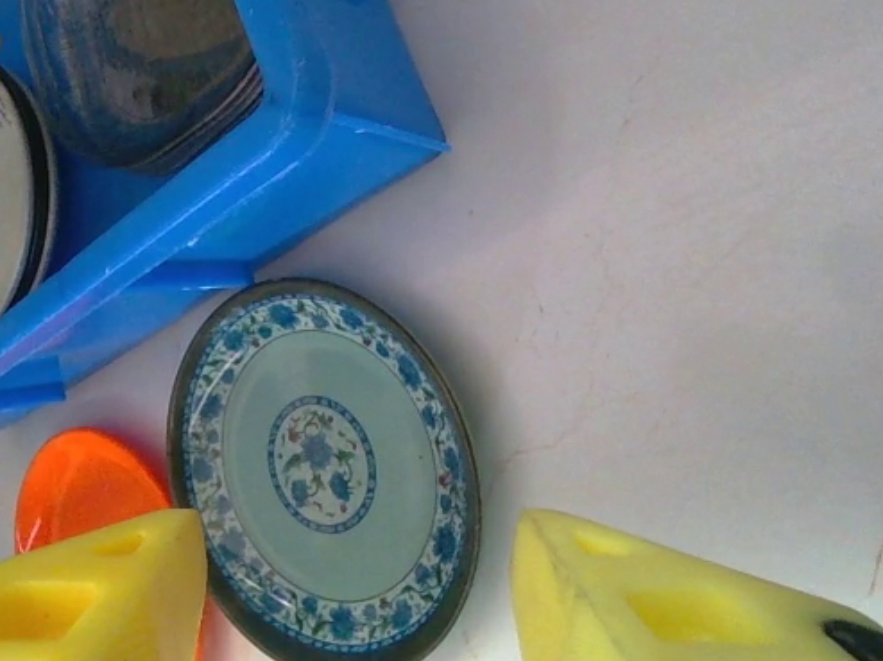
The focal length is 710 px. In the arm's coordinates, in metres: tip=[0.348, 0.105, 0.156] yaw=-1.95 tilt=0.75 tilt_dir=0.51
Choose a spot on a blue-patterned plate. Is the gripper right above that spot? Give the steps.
Blue-patterned plate: at (323, 463)
Going straight down, the gripper lands at: (637, 402)
Offset right in the picture ~ -0.116 m
Offset up in the picture ~ -0.036 m
Picture right, in the arm's axes = (cos(yaw), sin(yaw)) = (cos(-1.95), sin(-1.95)) = (-0.370, -0.929)
Picture up, in the arm's axes = (-sin(yaw), cos(yaw)) = (0.929, -0.370)
Move = offset right * picture right + offset up * picture up = -0.116 * (-0.370, -0.929) + (-0.036) * (0.929, -0.370) = (0.009, 0.121) m
Goal = tip + move = (0.348, 0.105) + (0.009, 0.121) = (0.357, 0.226) m
Length of the move = sqrt(0.009**2 + 0.121**2) = 0.121 m
Lined up (within 0.02 m)? 0.121 >= 0.02, so no
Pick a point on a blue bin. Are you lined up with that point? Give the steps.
Blue bin: at (346, 122)
Going straight down, the gripper lands at: (637, 402)
Offset right in the picture ~ -0.054 m
Offset up in the picture ~ 0.075 m
Picture right, in the arm's axes = (cos(yaw), sin(yaw)) = (cos(-1.95), sin(-1.95)) = (-0.370, -0.929)
Picture up, in the arm's axes = (-sin(yaw), cos(yaw)) = (0.929, -0.370)
Move = offset right * picture right + offset up * picture up = -0.054 * (-0.370, -0.929) + 0.075 * (0.929, -0.370) = (0.090, 0.022) m
Goal = tip + move = (0.348, 0.105) + (0.090, 0.022) = (0.438, 0.127) m
Length of the move = sqrt(0.090**2 + 0.022**2) = 0.093 m
Lined up (within 0.02 m)? 0.093 >= 0.02, so no
